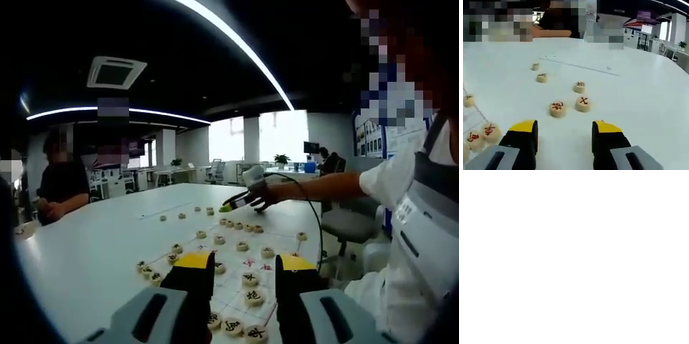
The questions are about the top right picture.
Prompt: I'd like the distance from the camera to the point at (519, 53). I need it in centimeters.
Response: around 43.3 centimeters

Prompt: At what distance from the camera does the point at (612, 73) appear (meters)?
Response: around 0.307 meters

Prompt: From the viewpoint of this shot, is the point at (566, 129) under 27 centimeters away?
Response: yep

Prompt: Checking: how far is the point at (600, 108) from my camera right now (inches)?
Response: around 7.2 inches

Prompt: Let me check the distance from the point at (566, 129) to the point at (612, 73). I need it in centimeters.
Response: around 22.1 centimeters

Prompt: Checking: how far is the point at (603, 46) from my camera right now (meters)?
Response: around 0.662 meters

